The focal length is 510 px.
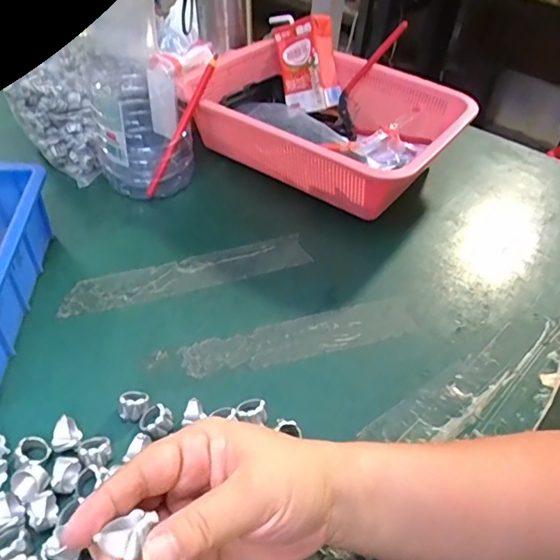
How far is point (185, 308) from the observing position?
1.468ft

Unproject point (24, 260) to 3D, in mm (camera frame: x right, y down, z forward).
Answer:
(-217, -17, 435)

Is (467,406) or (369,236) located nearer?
(467,406)

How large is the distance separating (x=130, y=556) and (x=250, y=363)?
20.8 cm

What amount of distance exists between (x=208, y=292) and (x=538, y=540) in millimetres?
305

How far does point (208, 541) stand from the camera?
218 millimetres

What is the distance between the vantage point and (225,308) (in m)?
0.45

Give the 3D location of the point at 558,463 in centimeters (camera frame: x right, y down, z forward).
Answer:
(15.9, 10.5, 29.3)

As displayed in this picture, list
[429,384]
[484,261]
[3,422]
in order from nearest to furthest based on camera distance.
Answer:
1. [3,422]
2. [429,384]
3. [484,261]

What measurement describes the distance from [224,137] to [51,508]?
400mm

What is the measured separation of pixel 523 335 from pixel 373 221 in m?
0.18

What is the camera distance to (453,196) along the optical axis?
0.59 m

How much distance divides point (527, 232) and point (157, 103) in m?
0.42

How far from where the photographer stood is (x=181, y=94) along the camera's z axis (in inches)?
21.34

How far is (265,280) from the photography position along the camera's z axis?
18.80 inches

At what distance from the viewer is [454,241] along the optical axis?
53.3cm

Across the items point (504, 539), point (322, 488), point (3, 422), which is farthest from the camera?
point (3, 422)

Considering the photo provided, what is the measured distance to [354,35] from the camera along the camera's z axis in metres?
1.63

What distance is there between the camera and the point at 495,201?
1.870ft

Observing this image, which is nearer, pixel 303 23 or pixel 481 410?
pixel 481 410

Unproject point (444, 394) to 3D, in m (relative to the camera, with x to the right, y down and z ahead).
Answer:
(0.128, 0.089, 0.398)

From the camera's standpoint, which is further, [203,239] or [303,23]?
[303,23]

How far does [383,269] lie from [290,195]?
0.462 ft
